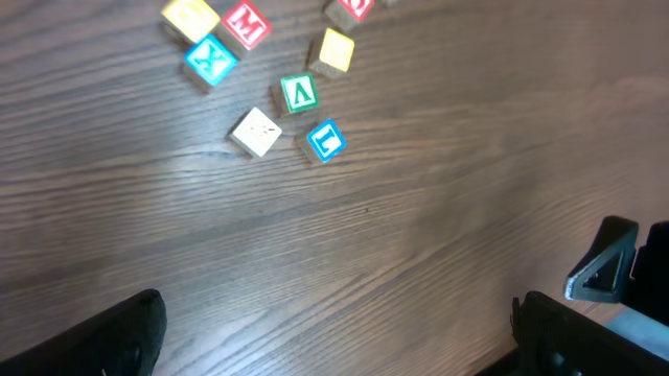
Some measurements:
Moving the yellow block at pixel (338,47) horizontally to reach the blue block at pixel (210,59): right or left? left
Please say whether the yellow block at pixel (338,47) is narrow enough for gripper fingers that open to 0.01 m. no
